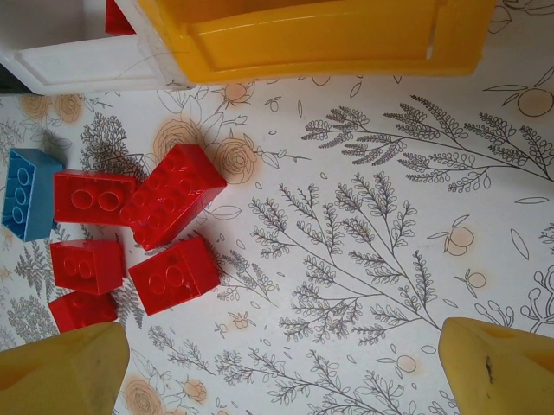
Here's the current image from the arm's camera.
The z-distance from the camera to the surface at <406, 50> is 11.7cm.
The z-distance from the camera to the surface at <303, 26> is 12.1cm.
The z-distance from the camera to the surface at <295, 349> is 19.3cm.
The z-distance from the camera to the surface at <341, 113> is 16.3cm.
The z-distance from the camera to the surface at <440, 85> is 14.4cm.
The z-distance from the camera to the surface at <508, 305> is 14.5cm.
